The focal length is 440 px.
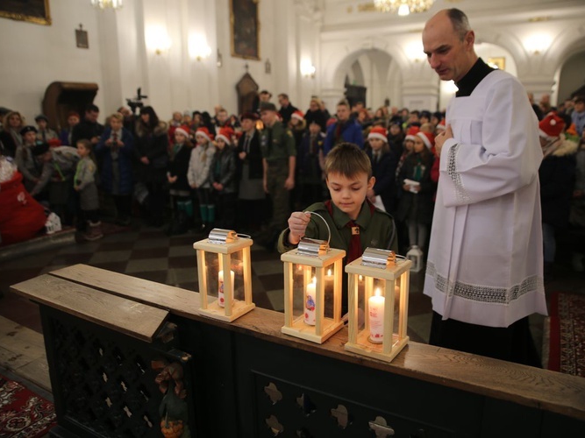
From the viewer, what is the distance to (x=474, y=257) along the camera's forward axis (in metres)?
1.84

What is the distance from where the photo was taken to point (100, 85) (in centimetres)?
901

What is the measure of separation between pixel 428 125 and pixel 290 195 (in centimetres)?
229

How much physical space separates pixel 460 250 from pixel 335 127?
426 cm

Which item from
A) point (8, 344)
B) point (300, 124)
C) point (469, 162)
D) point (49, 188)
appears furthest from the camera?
point (300, 124)

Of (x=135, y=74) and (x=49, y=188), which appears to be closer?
(x=49, y=188)

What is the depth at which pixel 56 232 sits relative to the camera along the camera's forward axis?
5.85 meters

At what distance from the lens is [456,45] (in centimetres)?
178

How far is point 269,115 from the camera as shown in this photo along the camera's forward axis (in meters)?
5.52

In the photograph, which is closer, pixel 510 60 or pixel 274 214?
pixel 274 214

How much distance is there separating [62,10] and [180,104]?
291cm

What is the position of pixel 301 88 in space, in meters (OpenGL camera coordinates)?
(0.31, 4.46, -15.19)

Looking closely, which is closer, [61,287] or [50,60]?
[61,287]

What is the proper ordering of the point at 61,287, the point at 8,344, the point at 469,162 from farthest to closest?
the point at 8,344, the point at 61,287, the point at 469,162

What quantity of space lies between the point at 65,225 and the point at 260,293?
4.06 m

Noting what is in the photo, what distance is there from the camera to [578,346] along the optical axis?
306 cm

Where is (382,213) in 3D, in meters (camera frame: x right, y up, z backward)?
(0.38, 0.02, -1.87)

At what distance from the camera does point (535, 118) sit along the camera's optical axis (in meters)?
1.75

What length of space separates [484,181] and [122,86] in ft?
28.8

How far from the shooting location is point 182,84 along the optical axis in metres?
10.4

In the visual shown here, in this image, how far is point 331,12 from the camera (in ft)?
52.3

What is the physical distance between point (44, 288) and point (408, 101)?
48.2 feet

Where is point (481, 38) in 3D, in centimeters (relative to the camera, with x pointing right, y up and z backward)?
(599, 570, -1390)
